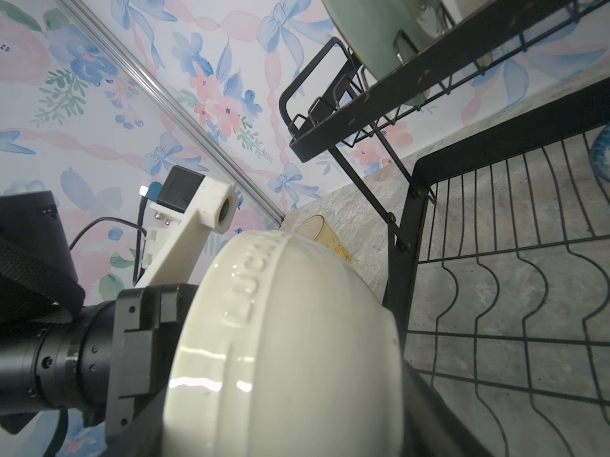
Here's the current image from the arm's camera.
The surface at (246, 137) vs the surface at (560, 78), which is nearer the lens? the surface at (560, 78)
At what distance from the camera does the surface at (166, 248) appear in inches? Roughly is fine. 6 inches
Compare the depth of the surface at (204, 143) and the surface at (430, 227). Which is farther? the surface at (204, 143)
